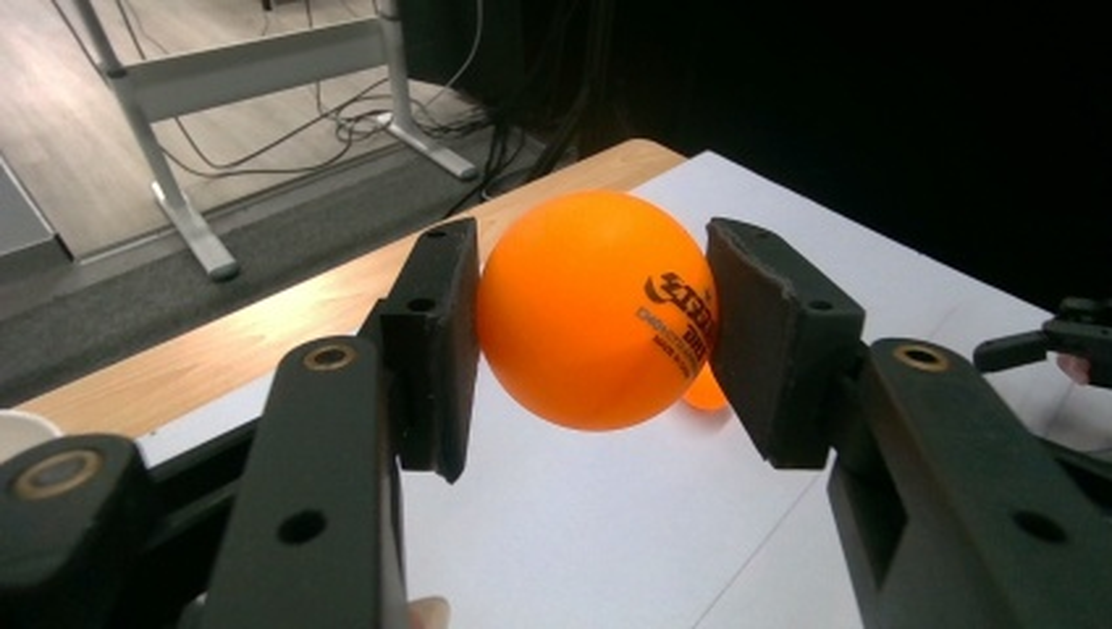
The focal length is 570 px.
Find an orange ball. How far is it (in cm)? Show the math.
Location: (596, 307)
Edge pixels: (478, 310), (714, 310)
Apparent size = 714 - 478 = 236 px
Real size ≈ 4.3 cm
Depth = focal length · real size / apparent size = 570 · 4.3 / 236 = 10.4 cm
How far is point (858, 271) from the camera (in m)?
0.527
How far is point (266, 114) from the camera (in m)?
2.210
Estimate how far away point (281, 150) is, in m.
2.009
